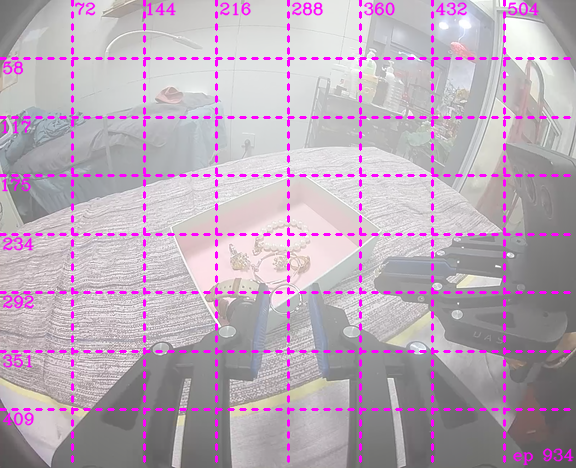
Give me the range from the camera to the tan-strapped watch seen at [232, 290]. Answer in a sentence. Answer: The camera is 17.0 centimeters from the tan-strapped watch seen at [232, 290].
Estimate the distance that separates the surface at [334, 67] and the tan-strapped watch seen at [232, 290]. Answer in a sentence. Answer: My estimate is 104.2 centimeters.
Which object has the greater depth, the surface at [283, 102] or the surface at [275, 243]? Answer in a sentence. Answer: The surface at [283, 102], it's more distant.
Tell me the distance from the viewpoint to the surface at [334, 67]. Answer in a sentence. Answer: The camera is 79.0 centimeters from the surface at [334, 67].
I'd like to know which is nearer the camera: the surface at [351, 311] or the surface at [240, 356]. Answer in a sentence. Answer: That would be the surface at [240, 356].
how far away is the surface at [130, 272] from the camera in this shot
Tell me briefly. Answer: Maybe 23.3 centimeters.
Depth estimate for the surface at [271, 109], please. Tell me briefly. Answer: Somewhere near 118.1 centimeters.
